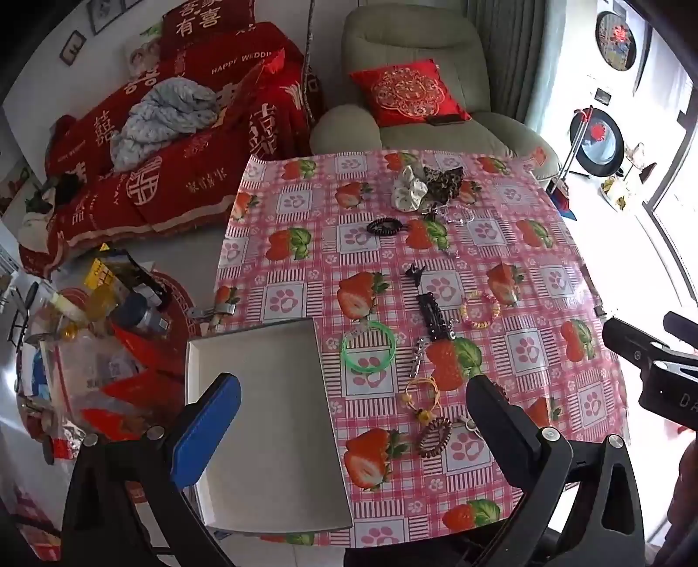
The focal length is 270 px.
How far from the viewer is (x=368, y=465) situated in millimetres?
304

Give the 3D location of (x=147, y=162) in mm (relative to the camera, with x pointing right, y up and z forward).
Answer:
(-1099, 731, 992)

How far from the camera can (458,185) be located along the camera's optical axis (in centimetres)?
52.4

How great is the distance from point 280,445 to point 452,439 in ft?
0.760

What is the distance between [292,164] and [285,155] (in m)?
0.441

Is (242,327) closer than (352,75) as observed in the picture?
Yes

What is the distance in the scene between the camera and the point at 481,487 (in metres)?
0.270

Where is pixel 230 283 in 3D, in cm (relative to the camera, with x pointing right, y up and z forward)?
(-22.3, 2.8, 46.1)

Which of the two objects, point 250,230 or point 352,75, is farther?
point 352,75

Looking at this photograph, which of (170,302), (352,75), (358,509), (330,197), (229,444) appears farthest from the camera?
(352,75)

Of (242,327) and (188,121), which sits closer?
(242,327)

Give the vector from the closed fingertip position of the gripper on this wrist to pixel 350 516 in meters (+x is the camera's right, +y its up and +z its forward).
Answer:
(-0.001, -0.227, 0.115)

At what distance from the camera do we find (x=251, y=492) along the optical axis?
0.281 meters

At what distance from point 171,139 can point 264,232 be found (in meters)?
1.175

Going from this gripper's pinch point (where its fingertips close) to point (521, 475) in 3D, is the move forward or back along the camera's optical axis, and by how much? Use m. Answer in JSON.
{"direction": "back", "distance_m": 0.073}

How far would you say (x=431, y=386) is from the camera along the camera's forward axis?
34.9 cm

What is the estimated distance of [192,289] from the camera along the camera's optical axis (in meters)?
1.086

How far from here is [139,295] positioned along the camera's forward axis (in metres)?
0.534

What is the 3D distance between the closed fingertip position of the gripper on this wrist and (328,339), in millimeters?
267

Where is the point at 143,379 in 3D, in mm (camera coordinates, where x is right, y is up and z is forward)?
(-403, -156, 387)

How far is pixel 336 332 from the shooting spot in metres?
0.398

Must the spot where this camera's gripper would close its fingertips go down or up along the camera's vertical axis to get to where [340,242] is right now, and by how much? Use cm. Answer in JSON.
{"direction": "up", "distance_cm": 13.5}

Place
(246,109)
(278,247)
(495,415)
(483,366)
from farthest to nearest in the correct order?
(246,109) > (278,247) > (483,366) > (495,415)

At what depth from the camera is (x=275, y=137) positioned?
897 millimetres

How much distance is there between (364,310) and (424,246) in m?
0.166

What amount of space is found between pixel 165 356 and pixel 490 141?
124.5 cm

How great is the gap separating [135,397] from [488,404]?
622 millimetres
